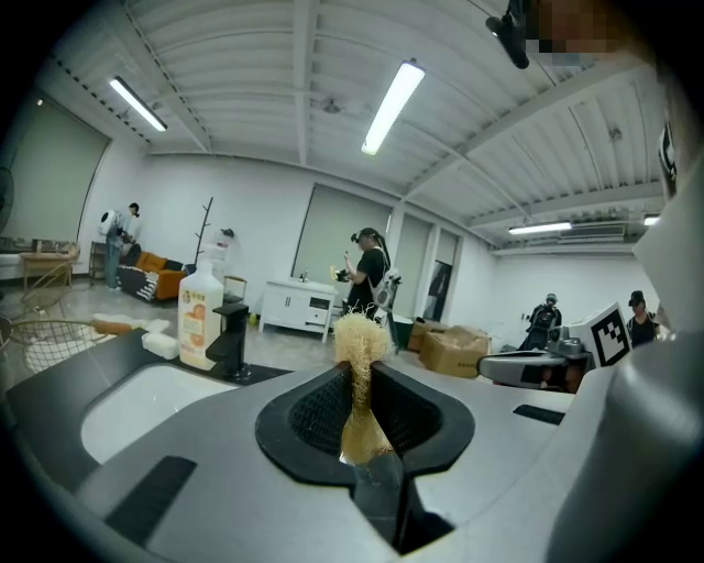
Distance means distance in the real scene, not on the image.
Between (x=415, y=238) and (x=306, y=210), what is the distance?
2248mm

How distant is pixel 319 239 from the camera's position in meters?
2.879

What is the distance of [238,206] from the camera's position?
2359 millimetres

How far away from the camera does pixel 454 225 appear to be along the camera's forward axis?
11.598 feet

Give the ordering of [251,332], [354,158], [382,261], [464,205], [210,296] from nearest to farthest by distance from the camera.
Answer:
[210,296] < [382,261] < [251,332] < [354,158] < [464,205]

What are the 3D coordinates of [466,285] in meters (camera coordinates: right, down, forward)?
(2.687, 0.123, 3.717)

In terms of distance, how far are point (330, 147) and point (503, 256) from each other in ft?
16.441

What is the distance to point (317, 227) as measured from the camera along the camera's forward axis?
2854 millimetres

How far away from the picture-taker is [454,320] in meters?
3.678

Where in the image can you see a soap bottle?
[201,319]

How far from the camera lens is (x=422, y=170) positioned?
2.304 meters

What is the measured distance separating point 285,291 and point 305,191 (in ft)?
5.952

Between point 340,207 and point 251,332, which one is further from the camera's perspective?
point 340,207

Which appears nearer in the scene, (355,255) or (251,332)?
(251,332)

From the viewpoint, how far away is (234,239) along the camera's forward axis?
7.794 feet

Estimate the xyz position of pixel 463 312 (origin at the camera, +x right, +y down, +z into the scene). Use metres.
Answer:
(2.628, 0.813, 3.737)

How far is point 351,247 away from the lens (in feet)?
10.047

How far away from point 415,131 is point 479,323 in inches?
181.42
